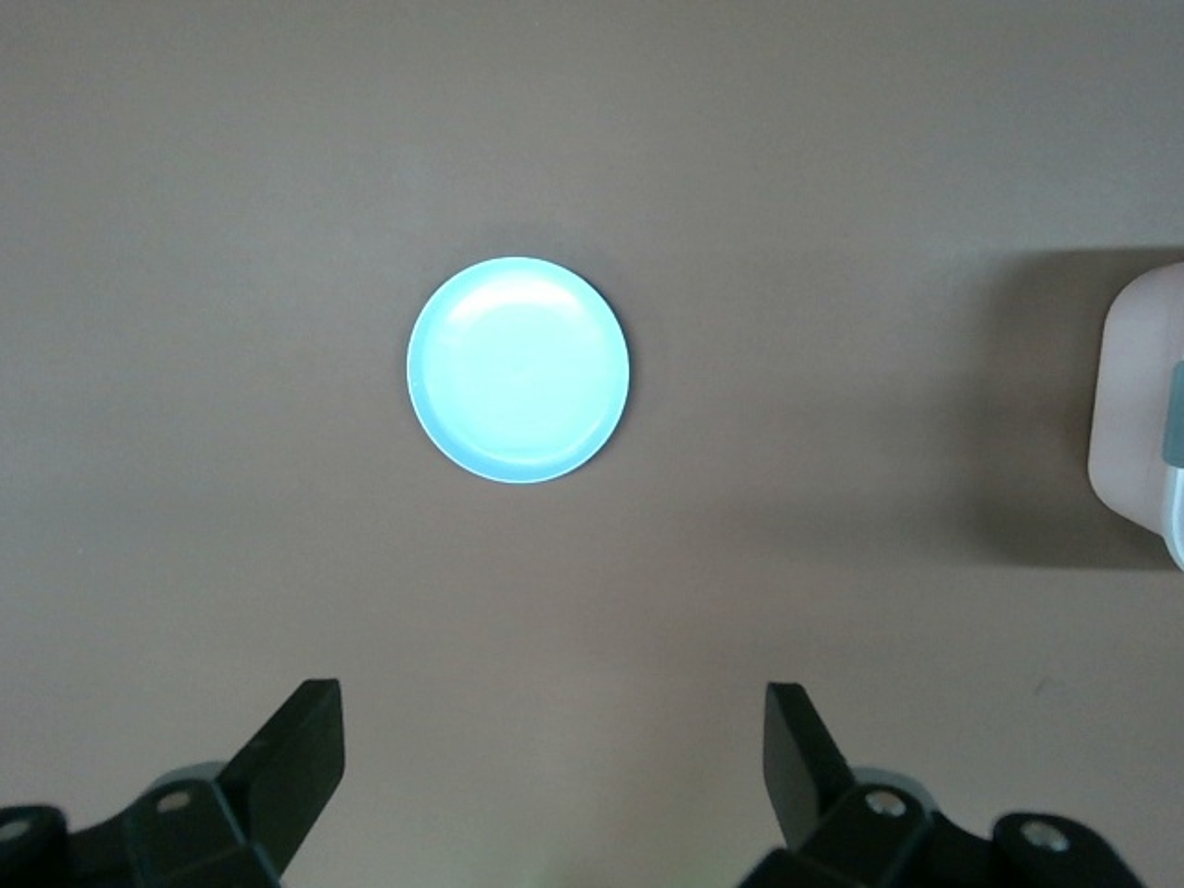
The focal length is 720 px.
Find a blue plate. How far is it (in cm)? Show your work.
Pixel: (515, 352)
Opposite edges: (518, 258), (518, 481)
Size in the image = 481 - 258 = 223 px
True size ≈ 18.5 cm
Distance = focal length * true size / size in the image = 720 * 18.5 / 223 = 59.7 cm
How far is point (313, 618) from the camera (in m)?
0.667
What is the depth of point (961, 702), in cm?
62.6
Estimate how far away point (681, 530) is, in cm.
62.1
